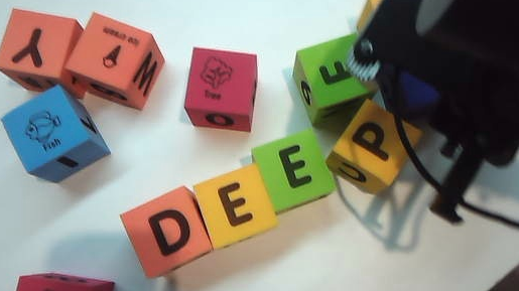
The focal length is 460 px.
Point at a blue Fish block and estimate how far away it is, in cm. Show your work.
Location: (56, 140)
Edge pixels: (33, 99), (74, 172)
Size in pixels = sqrt((74 - 33)**2 + (172 - 99)**2) = 84 px
Real size ~ 6.7 cm
Depth = focal length * real size / size in pixels = 460 * 6.7 / 84 = 36.7 cm
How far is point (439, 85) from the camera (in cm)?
26.5
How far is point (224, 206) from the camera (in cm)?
33.2
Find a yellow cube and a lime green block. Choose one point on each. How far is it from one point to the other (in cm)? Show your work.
Yellow cube: at (236, 204), depth ~ 33.3 cm
Lime green block: at (296, 175), depth ~ 33.8 cm
Difference across the image ~ 4.9 cm
Depth difference = 33.8 - 33.3 = 0.5 cm
Total distance = sqrt(difference across the image**2 + depth difference**2) = sqrt(4.9**2 + 0.5**2) = 4.9 cm
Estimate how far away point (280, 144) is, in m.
0.343
